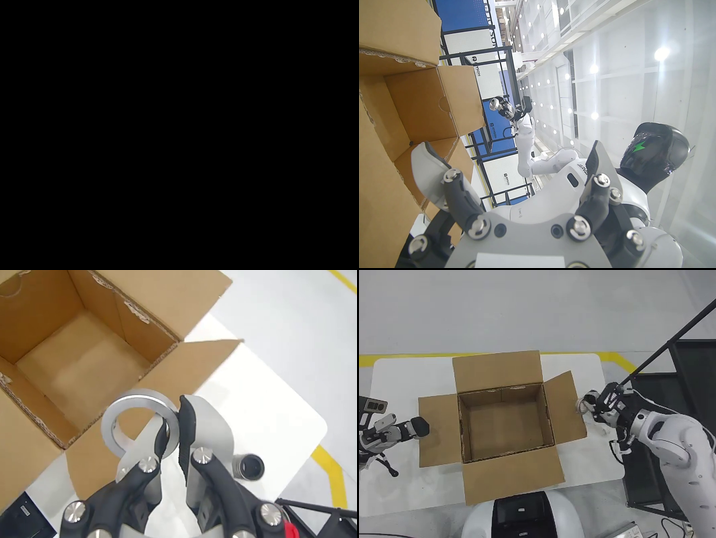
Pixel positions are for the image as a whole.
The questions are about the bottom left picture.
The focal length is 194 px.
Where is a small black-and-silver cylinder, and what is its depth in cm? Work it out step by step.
Location: (249, 465)
Edge pixels: (248, 454), (248, 480)
Apparent size = 480 - 454 = 26 px
True size ~ 4.7 cm
Distance = focal length * true size / apparent size = 194 * 4.7 / 26 = 35.1 cm
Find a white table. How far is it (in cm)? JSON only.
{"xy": [283, 407], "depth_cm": 46.2}
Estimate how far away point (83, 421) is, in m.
0.406
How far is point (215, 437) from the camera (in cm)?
9.4
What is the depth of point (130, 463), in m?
0.087
